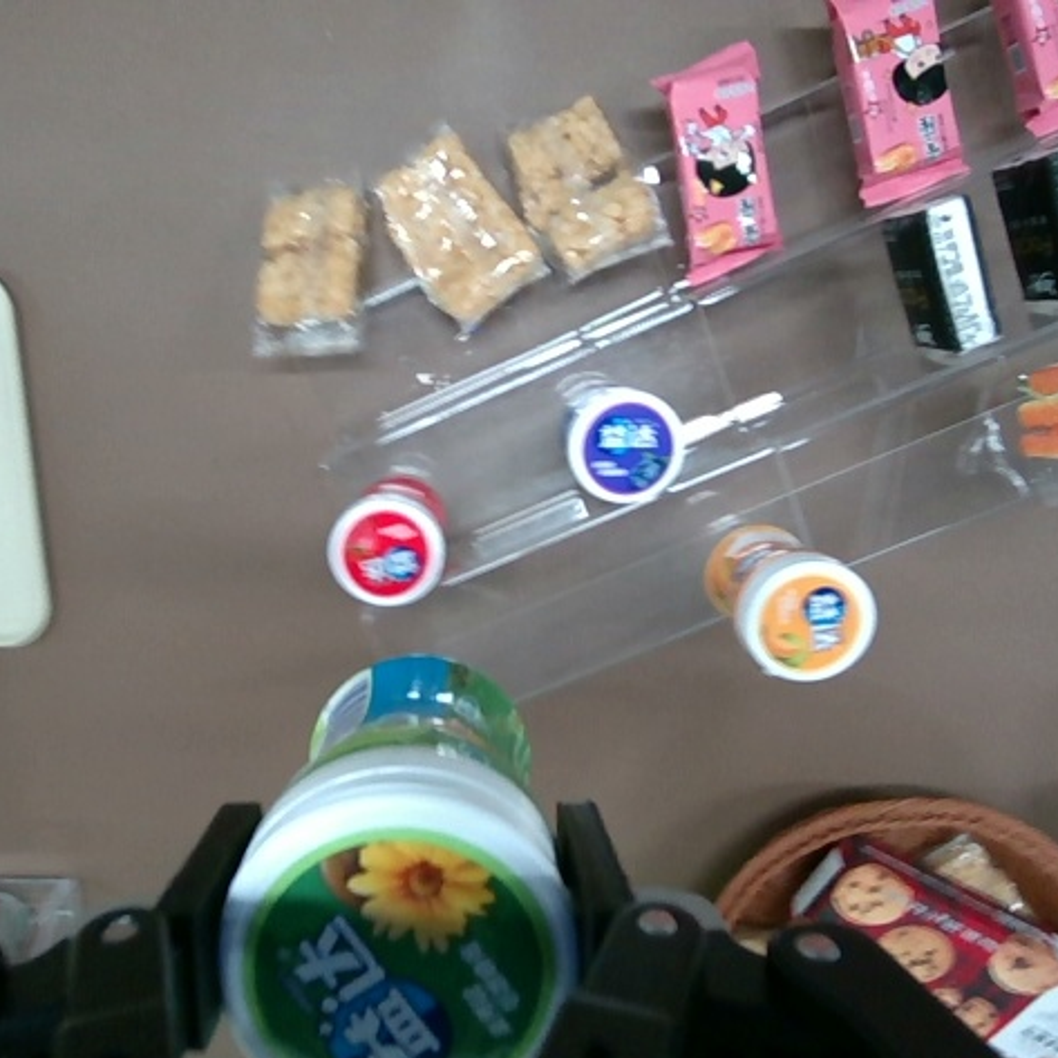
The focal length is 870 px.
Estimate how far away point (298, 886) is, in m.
0.121
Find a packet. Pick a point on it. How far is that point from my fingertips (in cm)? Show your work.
Where the fingertips would meet: pixel (416, 834), depth ≈ 15.5 cm
Packet: pixel (721, 162), depth ≈ 48.2 cm
Forward = object depth - fingertip depth = 48.2 - 15.5 = 32.7 cm
Right of the fingertips ≈ 15.1 cm
Down from the fingertips ≈ -26.5 cm
Distance = sqrt(forward^2 + right^2 + down^2) = sqrt(32.7^2 + 15.1^2 + (-26.5)^2) = 44.7 cm
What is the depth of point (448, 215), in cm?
52.2
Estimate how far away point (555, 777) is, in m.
0.637
